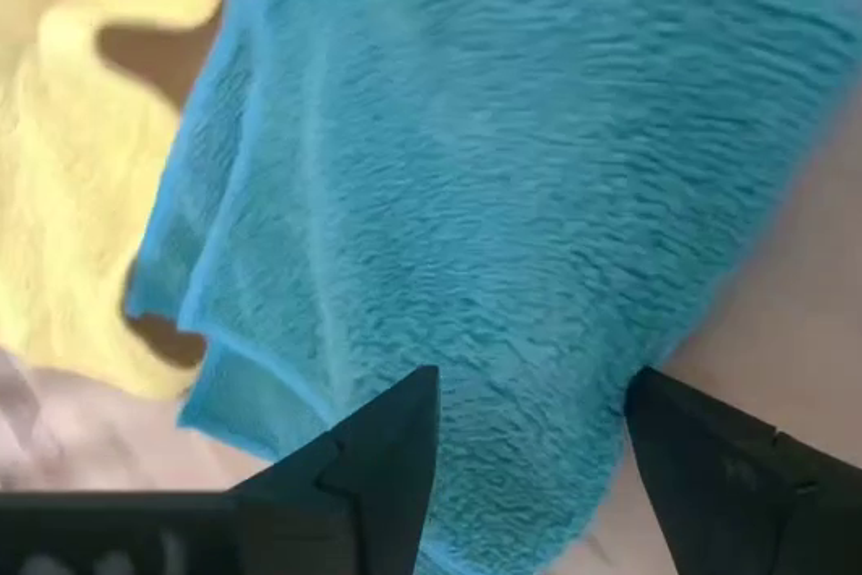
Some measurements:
Input: Would the test x > width / 2 evaluate to true for the yellow towel near 68,127?
Output: No.
Input: In which direction, right or left, would the yellow towel near 68,127 travel across the frame if it were taken away from the middle?
Output: Left.
